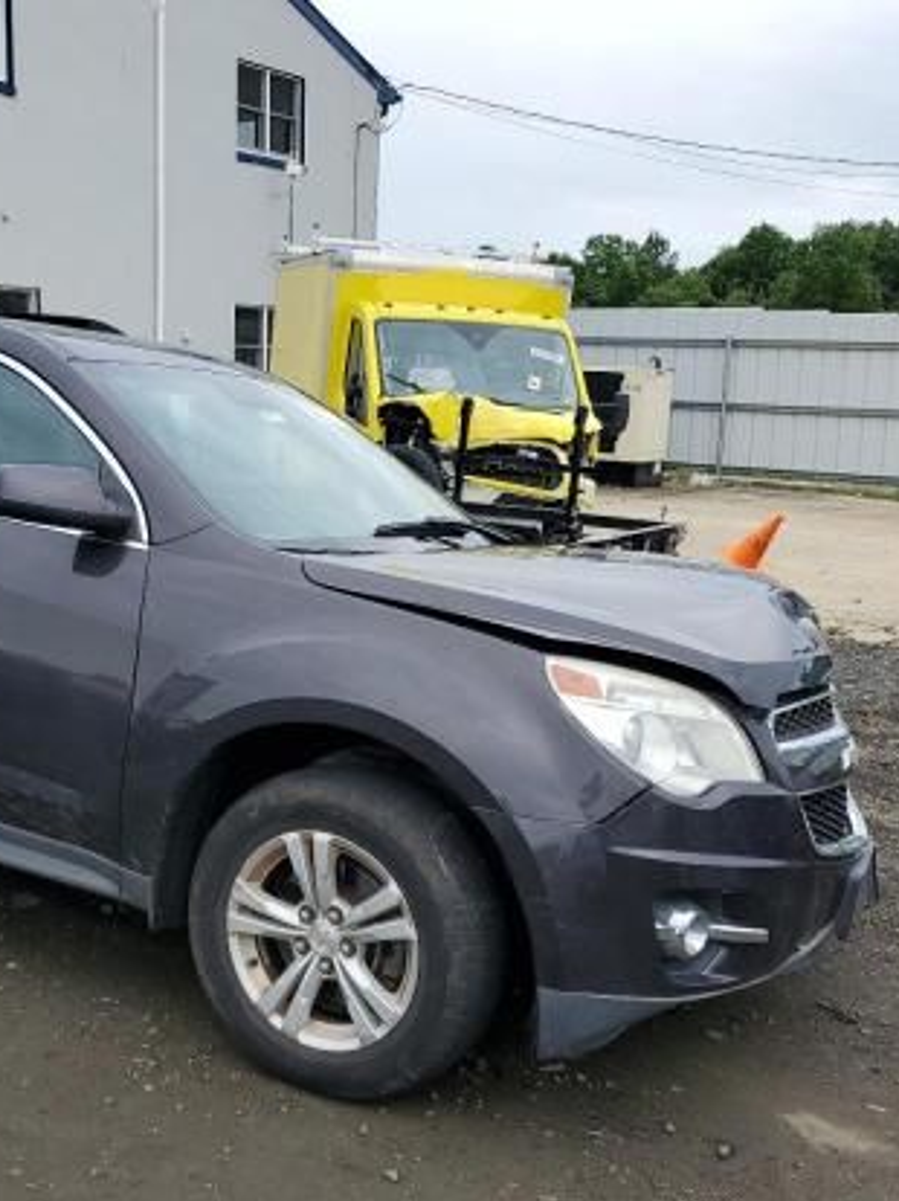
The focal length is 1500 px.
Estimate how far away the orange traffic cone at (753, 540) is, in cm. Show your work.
Edge pixels: (726, 562), (785, 516)
Real size ~ 30.0 cm
Apparent size = sqrt((785 - 726)**2 + (562 - 516)**2) = 75 px
Depth = focal length * real size / apparent size = 1500 * 30.0 / 75 = 600.0 cm
